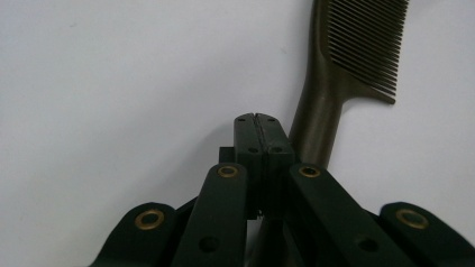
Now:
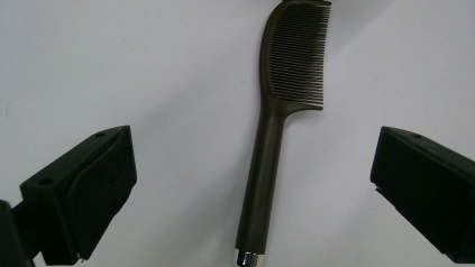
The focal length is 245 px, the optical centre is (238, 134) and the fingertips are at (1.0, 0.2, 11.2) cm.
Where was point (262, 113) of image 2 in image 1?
[307, 87]
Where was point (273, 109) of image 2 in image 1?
[326, 82]
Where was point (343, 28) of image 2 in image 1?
out of view
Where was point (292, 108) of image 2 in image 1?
[355, 88]
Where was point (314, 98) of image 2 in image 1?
[387, 84]
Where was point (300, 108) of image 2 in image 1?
[365, 93]
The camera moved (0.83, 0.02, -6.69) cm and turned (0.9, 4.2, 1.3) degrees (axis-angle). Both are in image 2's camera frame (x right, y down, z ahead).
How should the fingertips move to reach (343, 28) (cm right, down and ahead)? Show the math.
Match in image 1: out of view, so can't triangulate
Estimated depth: about 21.6 cm
Right of the camera: about 9.3 cm
Down from the camera: about -9.5 cm
Offset = (right, down, depth) - fingertips = (9.3, -9.5, 21.6) - (1.0, 0.2, 11.2) = (8.3, -9.7, 10.4) cm
Would the fingertips close on that exact spot? no
